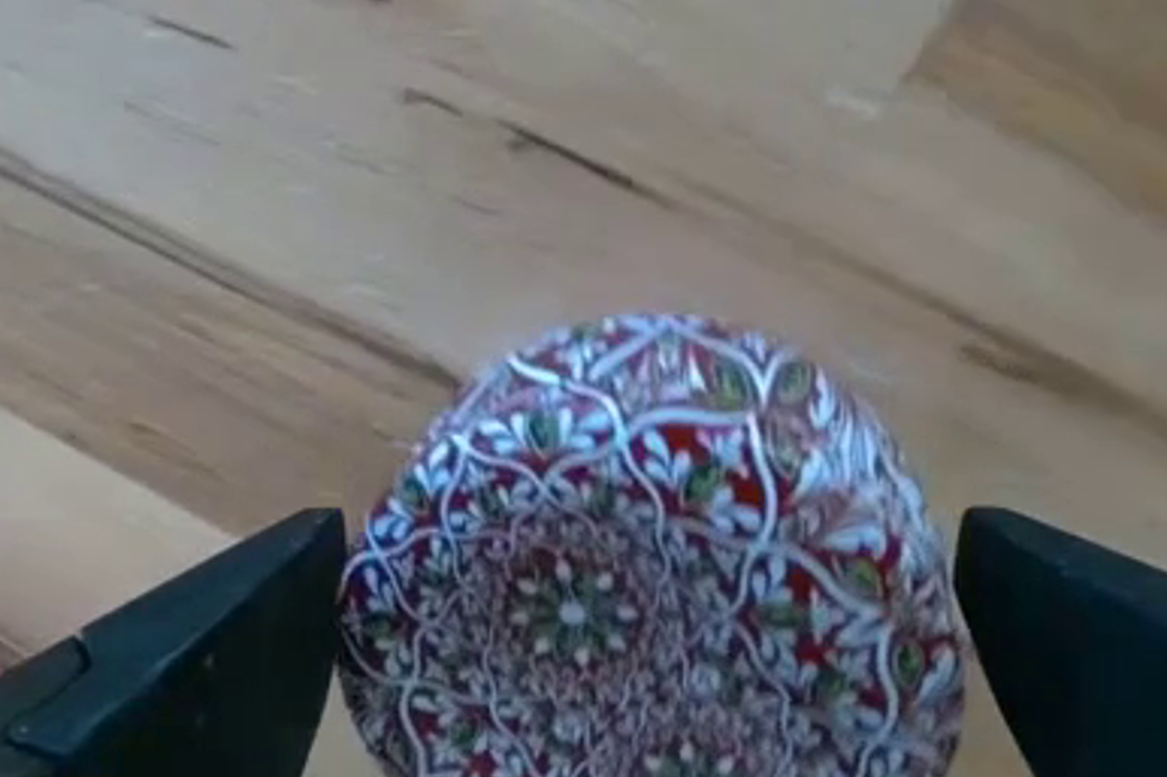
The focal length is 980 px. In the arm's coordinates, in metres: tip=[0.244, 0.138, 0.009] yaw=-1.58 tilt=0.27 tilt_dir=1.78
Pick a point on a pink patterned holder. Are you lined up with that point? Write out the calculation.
Pink patterned holder: pixel (651, 672)
Spot straight below the gripper: (674, 546)
Gap right in the picture ~ 0.002 m
Gap up in the picture ~ 0.000 m
Picture right, in the arm's axes = (cos(yaw), sin(yaw)) = (cos(-1.58), sin(-1.58)) = (-0.009, -1.000)
Picture up, in the arm's axes = (-sin(yaw), cos(yaw)) = (1.000, -0.009)
Move = gap right * picture right + gap up * picture up = 0.002 * (-0.009, -1.000) + 0.000 * (1.000, -0.009) = (0.000, -0.002) m
Goal = tip + move = (0.244, 0.138) + (0.000, -0.002) = (0.244, 0.136) m
Distance to move = sqrt(0.000**2 + (-0.002)**2) = 0.002 m
Lined up (within 0.02 m)? 0.002 < 0.02, so yes
